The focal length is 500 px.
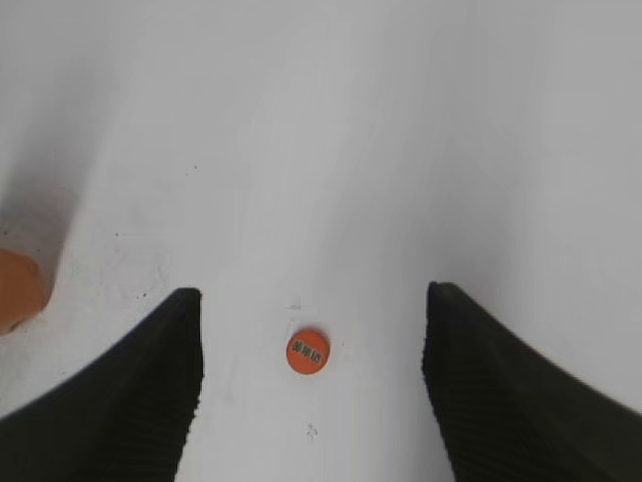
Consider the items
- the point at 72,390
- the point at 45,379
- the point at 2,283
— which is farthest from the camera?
the point at 45,379

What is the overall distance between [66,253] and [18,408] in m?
0.110

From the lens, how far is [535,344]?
346 mm

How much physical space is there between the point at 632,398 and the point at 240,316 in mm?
265

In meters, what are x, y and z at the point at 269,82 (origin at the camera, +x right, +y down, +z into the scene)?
(-0.040, -0.122, 0.387)

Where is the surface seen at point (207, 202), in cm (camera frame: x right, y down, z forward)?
(-8.4, -2.9, 37.4)

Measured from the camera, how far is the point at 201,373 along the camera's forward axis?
0.120m

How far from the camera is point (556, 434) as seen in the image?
6.6 cm

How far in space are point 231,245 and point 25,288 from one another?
13.9 cm

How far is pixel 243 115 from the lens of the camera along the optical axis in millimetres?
384

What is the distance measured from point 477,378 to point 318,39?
0.353 metres

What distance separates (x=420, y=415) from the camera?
0.343 m

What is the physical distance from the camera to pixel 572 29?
38.1 cm

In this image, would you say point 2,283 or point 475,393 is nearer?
point 475,393

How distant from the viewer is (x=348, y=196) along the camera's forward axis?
1.213 feet

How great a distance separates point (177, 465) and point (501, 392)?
0.066 m

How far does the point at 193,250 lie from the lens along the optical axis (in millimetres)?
369

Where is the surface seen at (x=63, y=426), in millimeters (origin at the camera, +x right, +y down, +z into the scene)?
(-34, 25, 69)

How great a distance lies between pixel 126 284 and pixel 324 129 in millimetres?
184

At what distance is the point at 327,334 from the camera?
1.163 feet

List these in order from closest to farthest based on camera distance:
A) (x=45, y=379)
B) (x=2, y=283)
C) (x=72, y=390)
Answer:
(x=72, y=390) < (x=2, y=283) < (x=45, y=379)

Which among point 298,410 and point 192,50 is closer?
point 298,410

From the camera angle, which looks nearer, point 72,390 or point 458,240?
point 72,390
